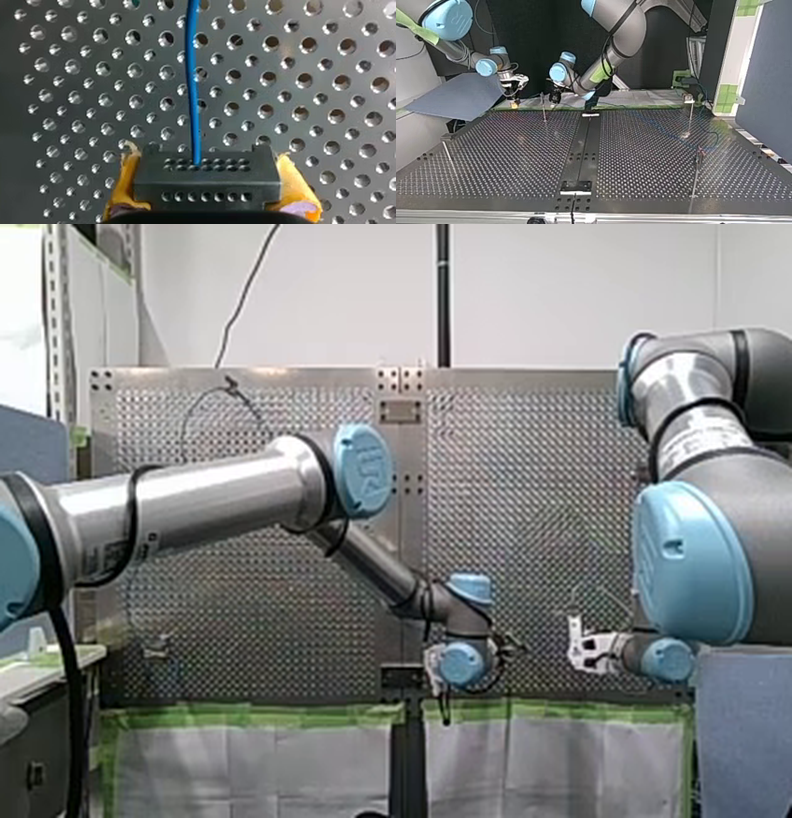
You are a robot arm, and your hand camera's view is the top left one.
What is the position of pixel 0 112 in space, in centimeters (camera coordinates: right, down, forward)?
(-13.1, 0.0, 26.9)

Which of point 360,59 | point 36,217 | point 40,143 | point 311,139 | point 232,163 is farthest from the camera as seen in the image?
point 36,217

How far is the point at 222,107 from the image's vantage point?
0.791ft

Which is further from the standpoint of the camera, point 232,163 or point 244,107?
point 244,107

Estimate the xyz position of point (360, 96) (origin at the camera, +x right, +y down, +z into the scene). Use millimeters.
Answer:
(92, -9, 227)

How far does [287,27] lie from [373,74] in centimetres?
5.4

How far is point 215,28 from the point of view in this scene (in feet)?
0.740

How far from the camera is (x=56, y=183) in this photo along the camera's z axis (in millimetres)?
282

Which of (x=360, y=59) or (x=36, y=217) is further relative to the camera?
(x=36, y=217)

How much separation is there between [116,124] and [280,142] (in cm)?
10.4

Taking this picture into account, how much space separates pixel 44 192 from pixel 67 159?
0.035 m

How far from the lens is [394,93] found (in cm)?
22.1

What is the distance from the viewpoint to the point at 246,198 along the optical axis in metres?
0.119

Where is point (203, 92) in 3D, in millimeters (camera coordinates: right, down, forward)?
(3, -12, 240)

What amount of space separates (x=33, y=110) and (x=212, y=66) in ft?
0.401

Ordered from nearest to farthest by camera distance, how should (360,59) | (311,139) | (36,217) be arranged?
(360,59), (311,139), (36,217)

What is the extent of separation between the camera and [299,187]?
124mm

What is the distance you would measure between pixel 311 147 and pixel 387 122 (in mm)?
44

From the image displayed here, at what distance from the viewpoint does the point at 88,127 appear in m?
0.261

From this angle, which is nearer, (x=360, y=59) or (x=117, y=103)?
(x=360, y=59)

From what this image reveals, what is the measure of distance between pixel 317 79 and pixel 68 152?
16.7cm

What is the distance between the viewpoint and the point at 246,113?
240 millimetres

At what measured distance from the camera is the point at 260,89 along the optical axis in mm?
233
